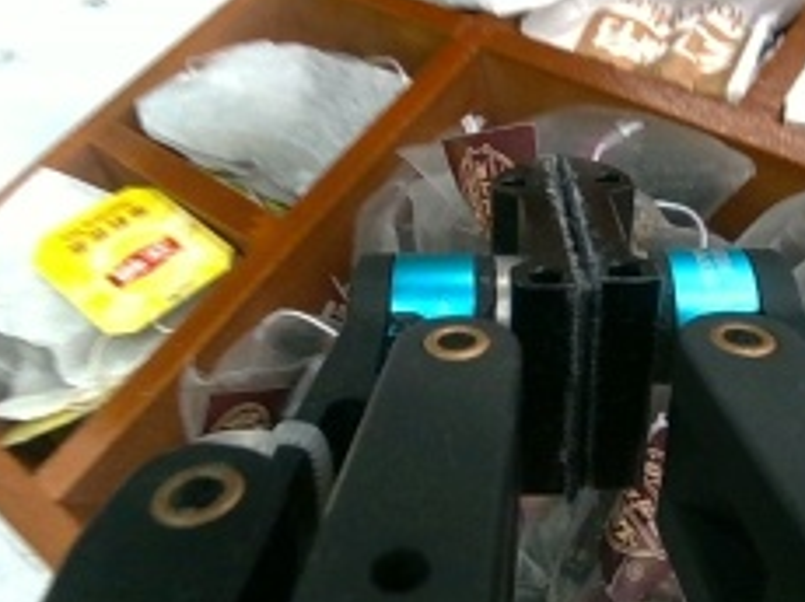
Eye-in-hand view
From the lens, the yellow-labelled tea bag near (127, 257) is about 15 centimeters away.
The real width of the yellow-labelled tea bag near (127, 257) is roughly 3 centimeters.
